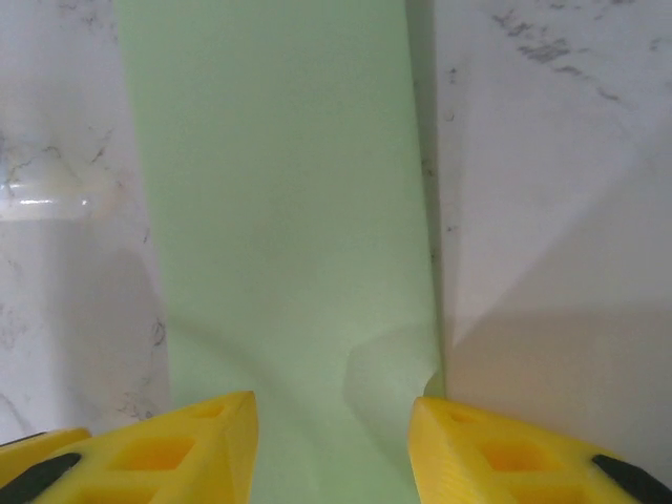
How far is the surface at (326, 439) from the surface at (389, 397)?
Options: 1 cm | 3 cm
3 cm
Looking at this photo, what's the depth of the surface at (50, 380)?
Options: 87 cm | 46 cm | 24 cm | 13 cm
24 cm
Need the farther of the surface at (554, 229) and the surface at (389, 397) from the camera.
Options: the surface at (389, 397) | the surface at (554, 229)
the surface at (389, 397)
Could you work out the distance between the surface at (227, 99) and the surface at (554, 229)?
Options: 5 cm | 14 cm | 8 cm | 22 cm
8 cm
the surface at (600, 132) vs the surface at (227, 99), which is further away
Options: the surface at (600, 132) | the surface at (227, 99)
the surface at (227, 99)
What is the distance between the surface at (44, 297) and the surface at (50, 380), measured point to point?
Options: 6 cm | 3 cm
6 cm
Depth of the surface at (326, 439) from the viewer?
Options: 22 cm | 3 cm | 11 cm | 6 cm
11 cm
